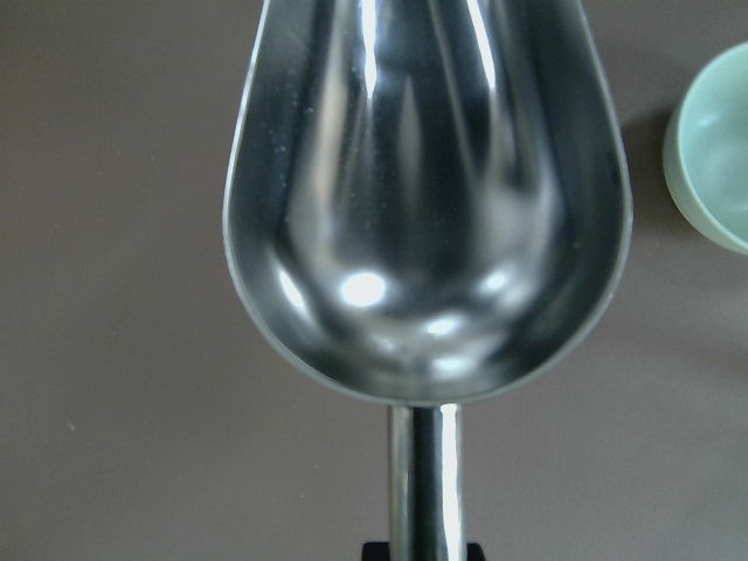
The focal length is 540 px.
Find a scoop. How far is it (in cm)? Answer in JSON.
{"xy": [427, 205], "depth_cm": 13.2}
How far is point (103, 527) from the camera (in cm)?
34.2
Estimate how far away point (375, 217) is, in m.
0.13
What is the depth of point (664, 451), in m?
0.35
